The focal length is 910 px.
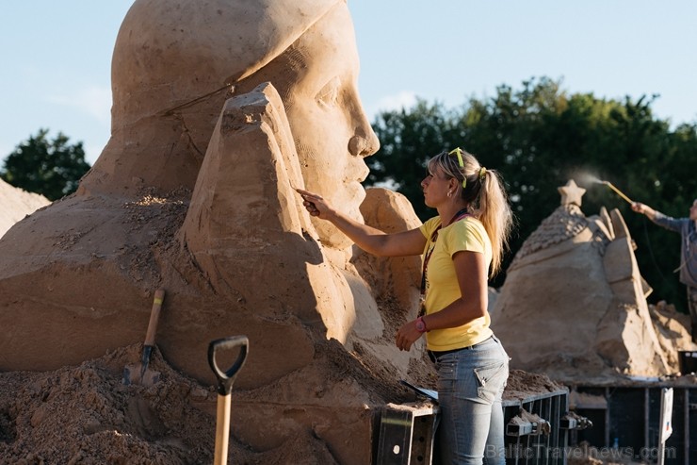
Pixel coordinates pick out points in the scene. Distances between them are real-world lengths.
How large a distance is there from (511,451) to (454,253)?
4.20 ft

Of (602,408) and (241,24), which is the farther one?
(602,408)

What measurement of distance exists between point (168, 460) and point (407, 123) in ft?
82.9

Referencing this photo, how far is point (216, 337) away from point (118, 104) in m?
1.53

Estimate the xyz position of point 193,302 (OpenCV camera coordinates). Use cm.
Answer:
(-66, 30, 388)

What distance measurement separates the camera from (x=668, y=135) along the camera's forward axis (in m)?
24.4

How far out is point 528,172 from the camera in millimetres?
25281

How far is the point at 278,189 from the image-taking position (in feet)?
12.5

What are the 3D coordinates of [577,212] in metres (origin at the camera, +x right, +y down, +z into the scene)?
(3.14, -0.27, 12.48)

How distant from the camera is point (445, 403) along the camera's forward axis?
11.5ft

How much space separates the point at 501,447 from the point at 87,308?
1.88m

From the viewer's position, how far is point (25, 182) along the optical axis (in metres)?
22.0

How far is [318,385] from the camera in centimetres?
369

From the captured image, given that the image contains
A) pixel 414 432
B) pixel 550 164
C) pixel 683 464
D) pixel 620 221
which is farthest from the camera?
pixel 550 164

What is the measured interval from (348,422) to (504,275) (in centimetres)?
2078

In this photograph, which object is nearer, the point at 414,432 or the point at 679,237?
the point at 414,432

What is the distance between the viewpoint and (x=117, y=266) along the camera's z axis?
13.1 ft

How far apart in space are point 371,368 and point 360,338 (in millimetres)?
406

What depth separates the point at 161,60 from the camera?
444 centimetres

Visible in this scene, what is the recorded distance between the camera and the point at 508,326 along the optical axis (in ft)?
39.0

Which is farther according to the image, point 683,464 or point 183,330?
point 683,464

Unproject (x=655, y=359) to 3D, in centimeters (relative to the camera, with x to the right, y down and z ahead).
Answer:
(393, 163, 1169)

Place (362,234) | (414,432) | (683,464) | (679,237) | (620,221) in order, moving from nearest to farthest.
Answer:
(414,432) → (362,234) → (683,464) → (620,221) → (679,237)
